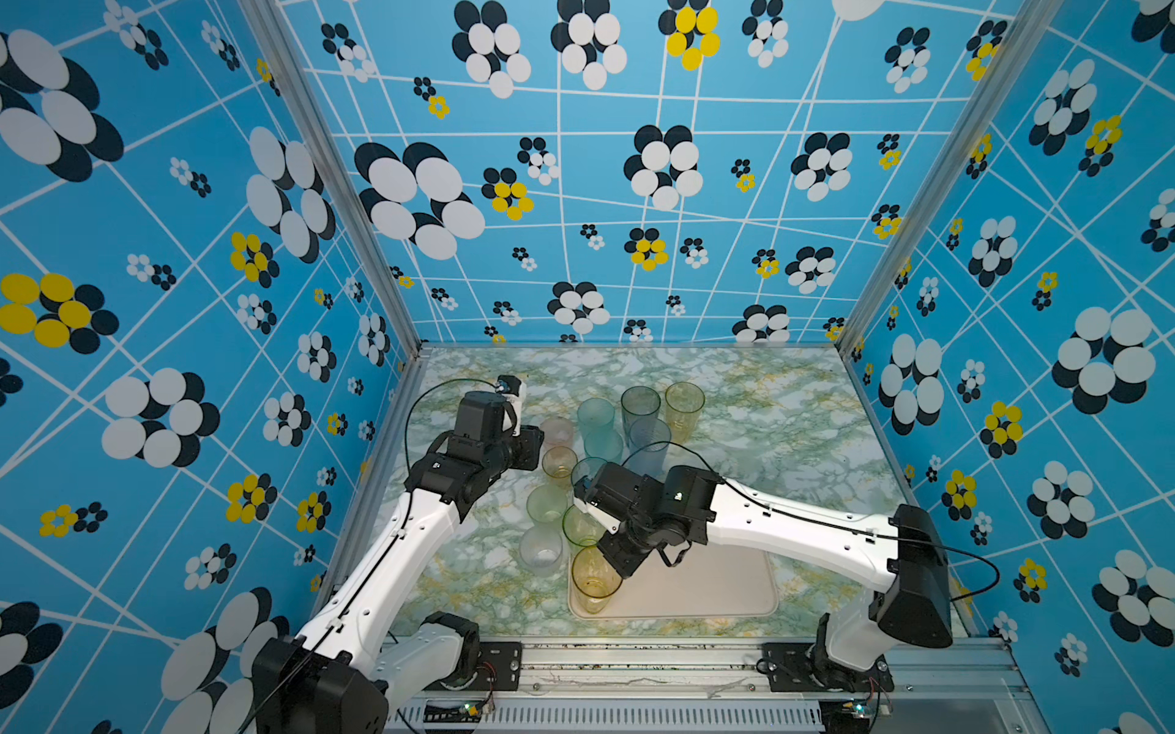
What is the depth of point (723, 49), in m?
0.759
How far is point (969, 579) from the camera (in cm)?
86.8
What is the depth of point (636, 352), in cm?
122.0
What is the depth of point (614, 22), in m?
0.734
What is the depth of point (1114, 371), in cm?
61.1
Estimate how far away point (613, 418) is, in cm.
94.7
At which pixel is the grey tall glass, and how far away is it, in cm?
(647, 401), 94.7 cm
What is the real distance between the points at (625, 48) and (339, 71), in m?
0.490
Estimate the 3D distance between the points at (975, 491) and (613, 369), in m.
0.786
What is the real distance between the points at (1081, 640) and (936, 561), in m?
0.438
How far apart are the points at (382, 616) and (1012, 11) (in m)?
1.217
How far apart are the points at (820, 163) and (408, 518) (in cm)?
96.2
